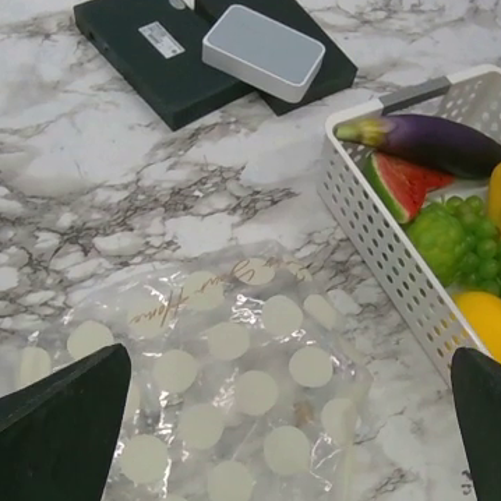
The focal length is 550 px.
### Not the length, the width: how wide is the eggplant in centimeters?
approximately 4.0cm

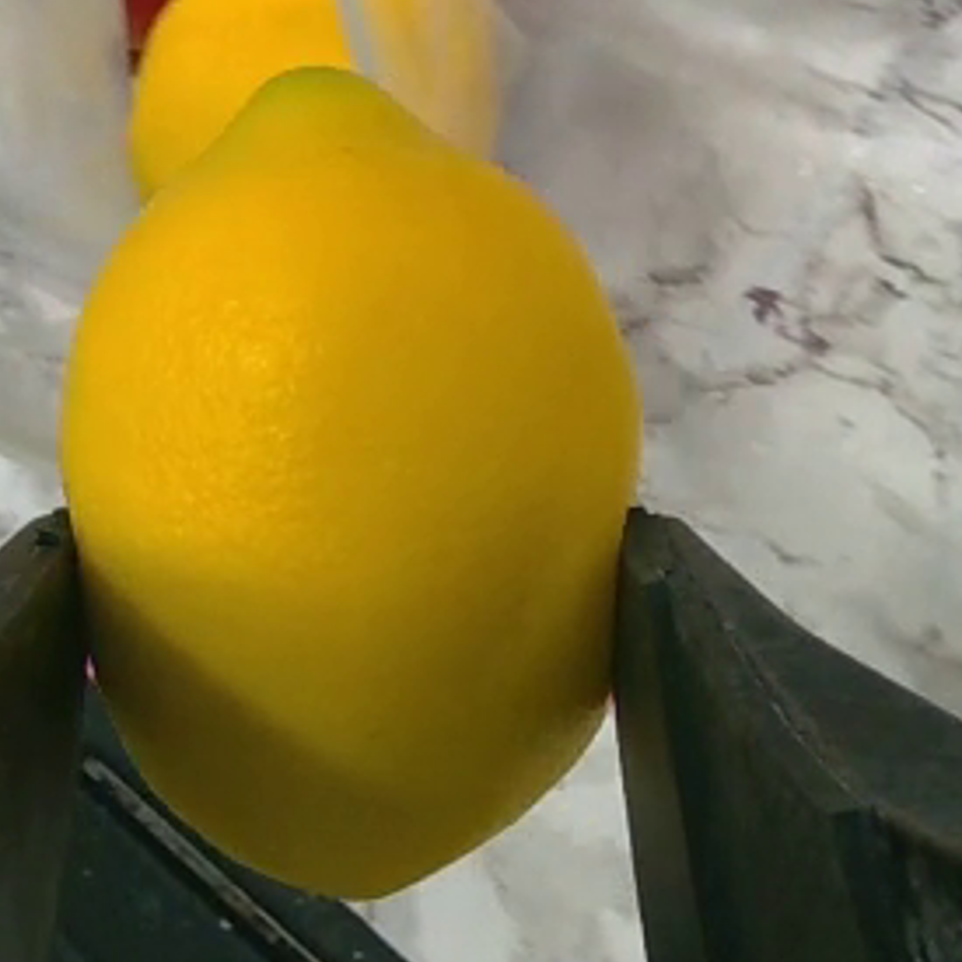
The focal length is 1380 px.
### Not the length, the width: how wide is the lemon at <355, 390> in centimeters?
approximately 5.4cm

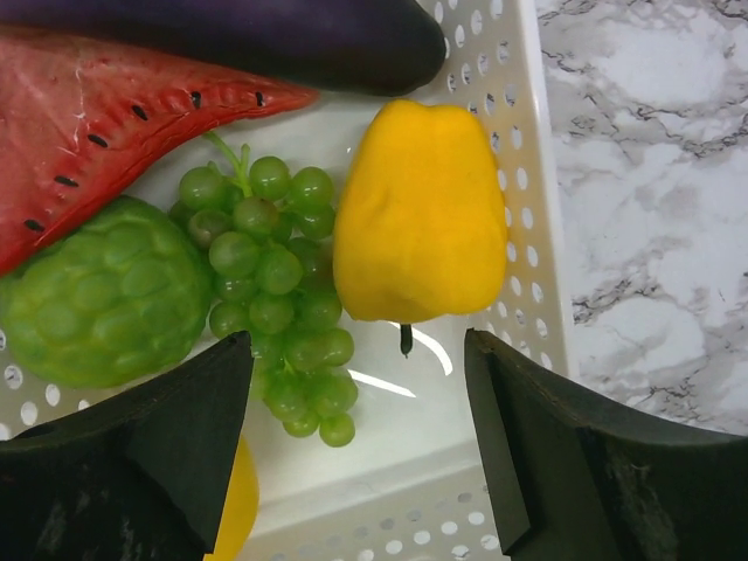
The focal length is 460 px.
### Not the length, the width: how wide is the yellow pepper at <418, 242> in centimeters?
approximately 6.4cm

